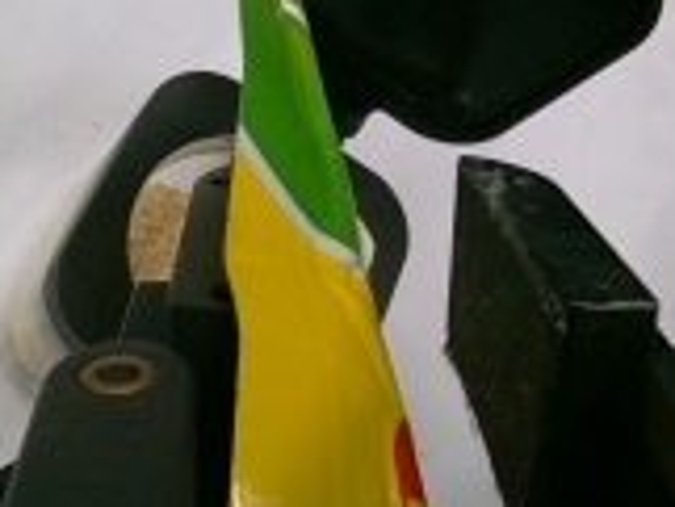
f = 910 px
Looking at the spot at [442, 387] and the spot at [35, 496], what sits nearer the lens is the spot at [35, 496].
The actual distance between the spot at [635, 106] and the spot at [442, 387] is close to 0.165 m.
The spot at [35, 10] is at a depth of 0.280 m.
